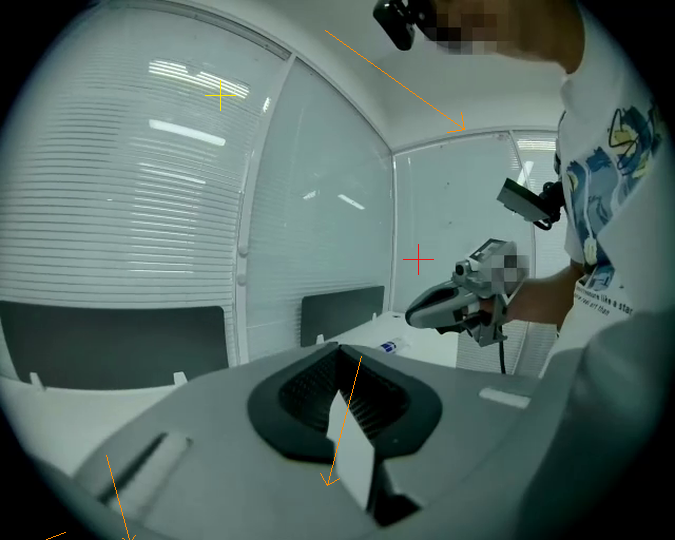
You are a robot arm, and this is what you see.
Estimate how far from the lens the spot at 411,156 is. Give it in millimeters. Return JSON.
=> {"result_mm": 1256}
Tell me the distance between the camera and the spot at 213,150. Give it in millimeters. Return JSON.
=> {"result_mm": 364}
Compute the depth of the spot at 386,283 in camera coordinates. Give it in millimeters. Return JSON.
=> {"result_mm": 1308}
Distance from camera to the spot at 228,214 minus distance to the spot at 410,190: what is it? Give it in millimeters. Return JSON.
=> {"result_mm": -846}
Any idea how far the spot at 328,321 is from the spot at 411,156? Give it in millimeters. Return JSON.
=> {"result_mm": 1601}
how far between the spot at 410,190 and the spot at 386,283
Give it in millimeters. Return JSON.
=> {"result_mm": 866}
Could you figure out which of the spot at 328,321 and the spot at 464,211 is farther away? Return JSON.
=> {"result": "spot at 464,211"}
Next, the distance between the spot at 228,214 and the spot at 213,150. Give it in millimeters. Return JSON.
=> {"result_mm": 227}
